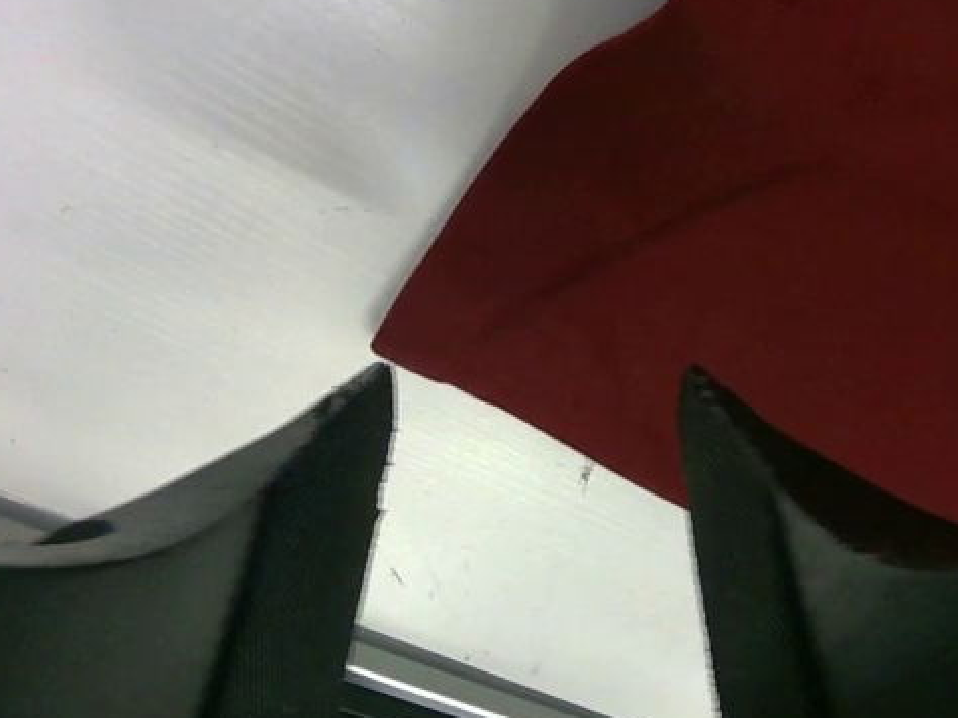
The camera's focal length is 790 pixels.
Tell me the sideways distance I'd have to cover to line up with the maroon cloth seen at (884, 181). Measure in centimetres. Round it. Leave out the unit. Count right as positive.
7
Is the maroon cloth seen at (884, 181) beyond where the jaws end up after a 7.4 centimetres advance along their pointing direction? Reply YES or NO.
NO
